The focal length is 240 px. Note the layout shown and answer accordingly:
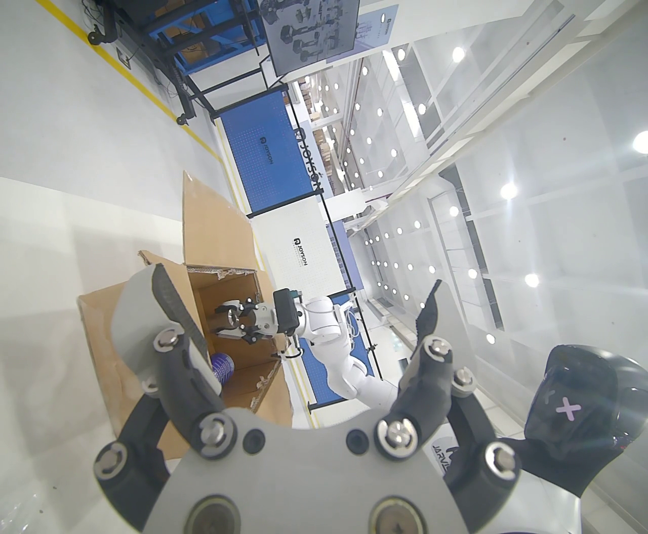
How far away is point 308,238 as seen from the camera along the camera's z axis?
3219 millimetres

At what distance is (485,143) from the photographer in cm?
416.5

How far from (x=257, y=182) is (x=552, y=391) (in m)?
3.353

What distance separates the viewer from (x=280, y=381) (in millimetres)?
522

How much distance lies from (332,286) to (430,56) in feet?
14.219

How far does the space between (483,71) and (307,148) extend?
3.067 meters

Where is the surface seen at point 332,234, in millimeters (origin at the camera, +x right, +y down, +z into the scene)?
(313, -506, 3376)

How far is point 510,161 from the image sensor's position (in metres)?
3.855

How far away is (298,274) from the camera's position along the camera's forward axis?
130.04 inches

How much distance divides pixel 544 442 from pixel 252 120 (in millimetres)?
3766

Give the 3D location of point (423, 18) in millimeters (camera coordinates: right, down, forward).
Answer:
(1273, -2833, 2484)

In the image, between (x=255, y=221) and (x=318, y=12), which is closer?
(x=318, y=12)

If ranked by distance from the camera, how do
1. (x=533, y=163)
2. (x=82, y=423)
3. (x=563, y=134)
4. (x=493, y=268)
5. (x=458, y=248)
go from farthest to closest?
(x=458, y=248) → (x=493, y=268) → (x=533, y=163) → (x=563, y=134) → (x=82, y=423)

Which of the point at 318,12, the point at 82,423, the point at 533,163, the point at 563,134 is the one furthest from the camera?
the point at 533,163

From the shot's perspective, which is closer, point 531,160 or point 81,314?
point 81,314

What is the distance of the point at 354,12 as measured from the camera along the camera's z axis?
1834 mm

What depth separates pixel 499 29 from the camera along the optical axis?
2.966m

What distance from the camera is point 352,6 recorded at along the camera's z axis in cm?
177.7

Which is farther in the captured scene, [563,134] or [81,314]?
[563,134]

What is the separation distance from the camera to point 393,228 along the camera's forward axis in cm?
692.4

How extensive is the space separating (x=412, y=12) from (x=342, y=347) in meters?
3.588

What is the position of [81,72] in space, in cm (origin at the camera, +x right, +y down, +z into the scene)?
(-122.5, -106.7, 115.3)

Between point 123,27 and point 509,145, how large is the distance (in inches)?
202.34
